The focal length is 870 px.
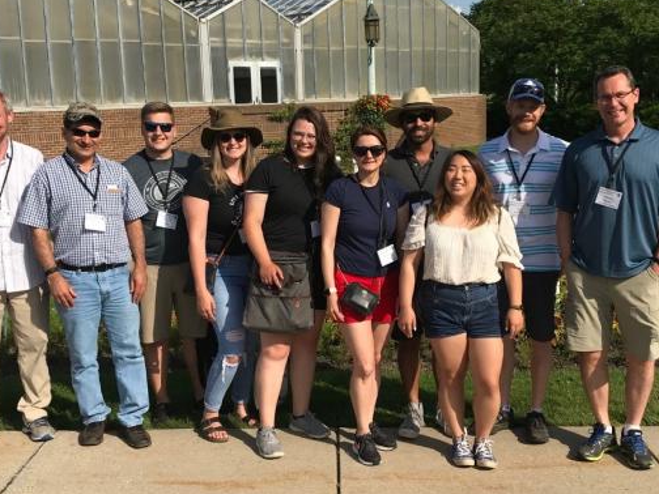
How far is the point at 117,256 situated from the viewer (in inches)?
172

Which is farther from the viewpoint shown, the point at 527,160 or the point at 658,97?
the point at 658,97

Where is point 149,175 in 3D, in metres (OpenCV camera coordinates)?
(-0.95, -0.38, 4.60)

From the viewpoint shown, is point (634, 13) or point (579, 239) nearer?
point (579, 239)

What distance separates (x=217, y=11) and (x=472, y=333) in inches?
815

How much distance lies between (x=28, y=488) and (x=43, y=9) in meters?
18.0

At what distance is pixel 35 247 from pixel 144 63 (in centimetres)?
1831

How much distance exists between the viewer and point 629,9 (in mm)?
28424

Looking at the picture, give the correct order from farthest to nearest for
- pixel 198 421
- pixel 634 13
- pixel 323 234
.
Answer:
pixel 634 13 → pixel 198 421 → pixel 323 234

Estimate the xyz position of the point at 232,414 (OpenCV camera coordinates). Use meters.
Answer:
(-0.55, 0.95, 4.89)

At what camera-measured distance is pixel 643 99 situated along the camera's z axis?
3054 cm

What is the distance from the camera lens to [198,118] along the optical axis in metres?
22.9

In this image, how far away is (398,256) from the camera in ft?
13.8

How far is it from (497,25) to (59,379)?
3216cm

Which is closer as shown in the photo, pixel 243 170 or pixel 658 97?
pixel 243 170

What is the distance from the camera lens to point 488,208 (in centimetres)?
403

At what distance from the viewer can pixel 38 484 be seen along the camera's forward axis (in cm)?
401

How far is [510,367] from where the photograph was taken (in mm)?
4518

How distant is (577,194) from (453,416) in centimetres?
124

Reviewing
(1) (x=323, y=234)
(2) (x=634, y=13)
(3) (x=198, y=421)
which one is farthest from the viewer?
(2) (x=634, y=13)

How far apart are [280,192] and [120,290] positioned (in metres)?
0.99

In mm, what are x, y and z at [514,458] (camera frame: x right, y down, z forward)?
(910, 1038, 4240)

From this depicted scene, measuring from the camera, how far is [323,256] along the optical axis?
4107mm
